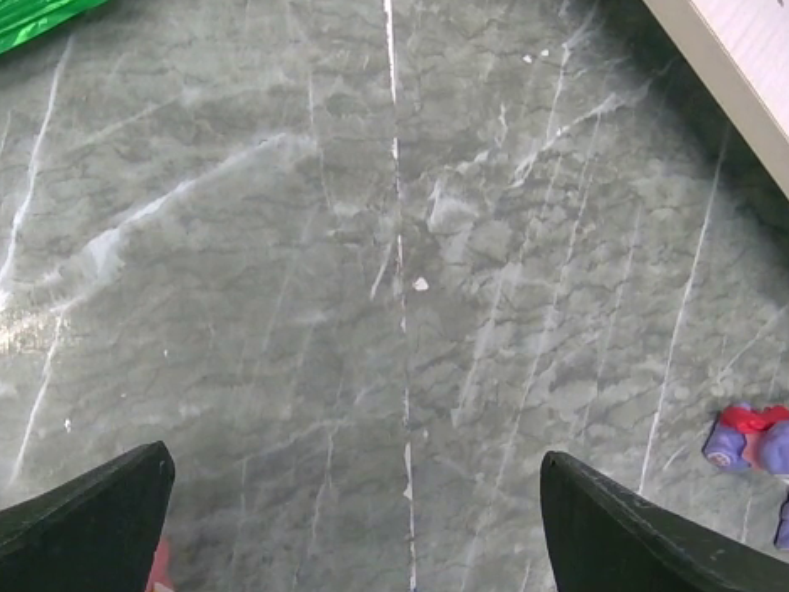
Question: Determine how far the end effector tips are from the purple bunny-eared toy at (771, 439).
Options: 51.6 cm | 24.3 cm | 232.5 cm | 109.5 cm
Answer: 24.3 cm

